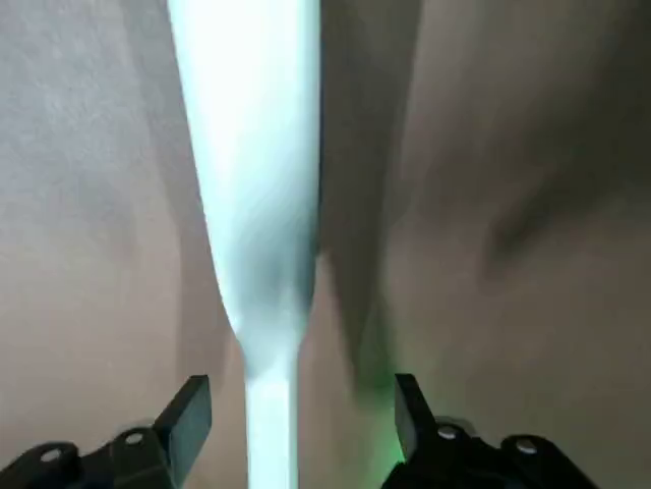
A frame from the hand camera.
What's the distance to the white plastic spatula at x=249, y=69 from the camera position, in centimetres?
11.5 cm.
